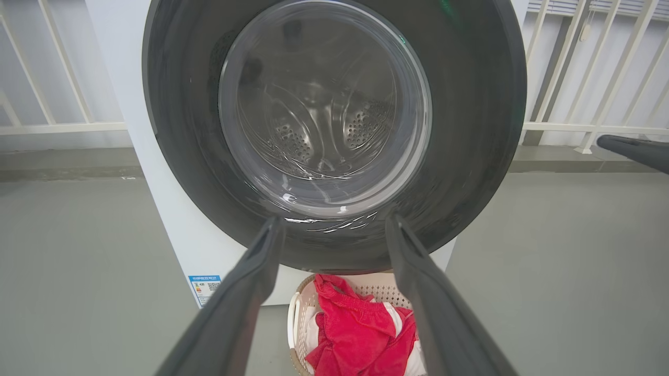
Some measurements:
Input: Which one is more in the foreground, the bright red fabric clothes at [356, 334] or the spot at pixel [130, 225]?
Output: bright red fabric clothes at [356, 334]
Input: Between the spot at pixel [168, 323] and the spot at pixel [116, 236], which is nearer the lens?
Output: spot at pixel [168, 323]
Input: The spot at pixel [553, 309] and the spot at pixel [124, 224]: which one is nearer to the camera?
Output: spot at pixel [553, 309]
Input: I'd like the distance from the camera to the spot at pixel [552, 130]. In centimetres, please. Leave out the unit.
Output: 138
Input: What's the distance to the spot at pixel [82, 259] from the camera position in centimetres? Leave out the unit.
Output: 68
